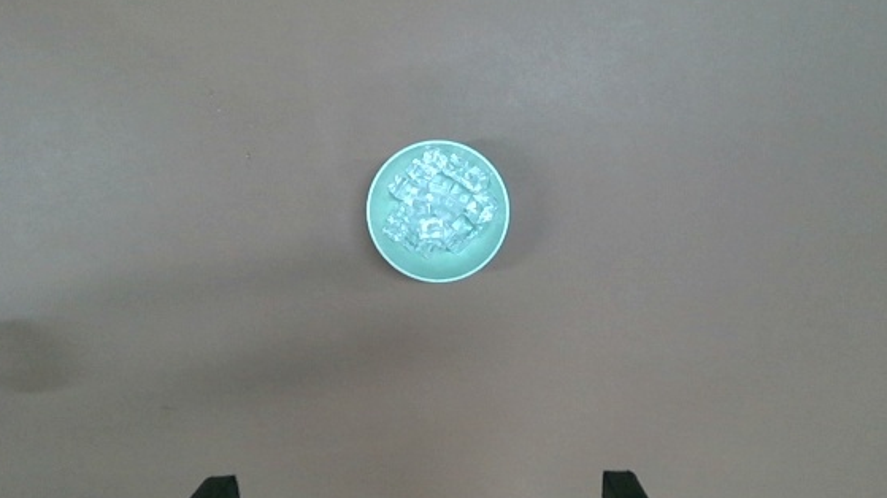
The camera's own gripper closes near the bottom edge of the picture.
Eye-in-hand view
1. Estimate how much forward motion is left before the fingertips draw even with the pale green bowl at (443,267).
roughly 445 mm
